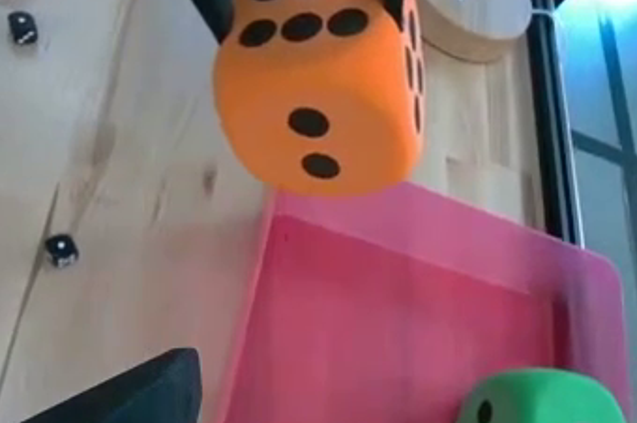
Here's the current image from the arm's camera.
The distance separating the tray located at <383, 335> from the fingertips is 304 mm.
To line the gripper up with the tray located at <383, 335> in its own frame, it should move 9 mm left and 127 mm down.
